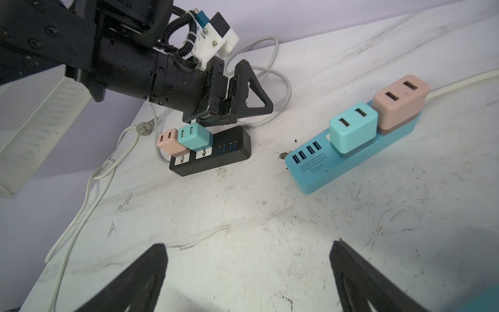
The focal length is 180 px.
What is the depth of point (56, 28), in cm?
13.0
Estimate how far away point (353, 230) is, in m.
0.199
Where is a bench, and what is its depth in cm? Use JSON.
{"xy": [242, 210], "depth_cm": 26.6}
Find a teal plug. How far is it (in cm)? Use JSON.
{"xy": [353, 126], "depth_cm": 17.2}
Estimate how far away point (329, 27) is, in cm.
38.3
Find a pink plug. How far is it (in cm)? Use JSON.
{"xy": [399, 100], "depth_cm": 16.7}
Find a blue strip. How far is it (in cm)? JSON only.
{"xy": [333, 173], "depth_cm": 21.5}
